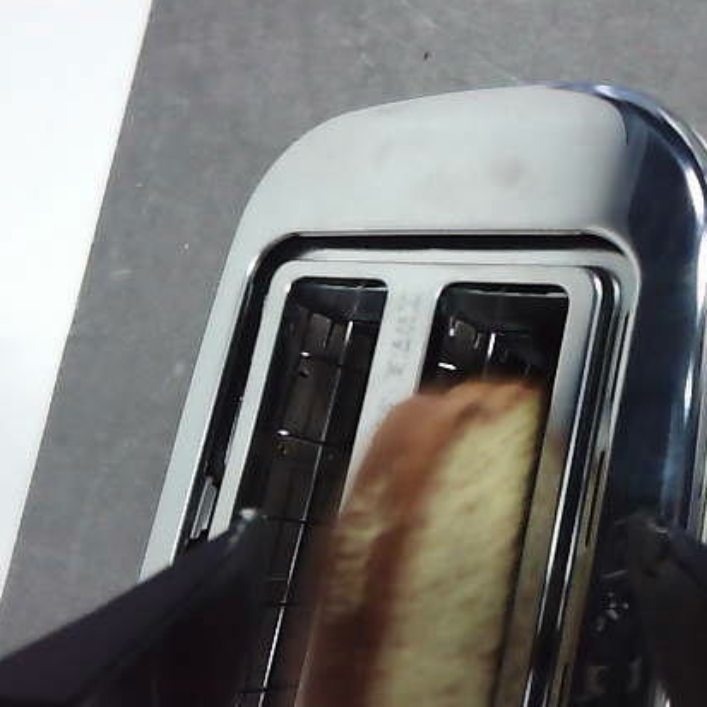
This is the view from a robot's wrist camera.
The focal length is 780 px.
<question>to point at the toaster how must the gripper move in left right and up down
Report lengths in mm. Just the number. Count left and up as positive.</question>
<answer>[-24, 38]</answer>
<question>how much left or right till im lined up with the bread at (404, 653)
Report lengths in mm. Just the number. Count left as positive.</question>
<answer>8</answer>
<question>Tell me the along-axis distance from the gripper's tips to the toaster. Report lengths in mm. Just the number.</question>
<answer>75</answer>
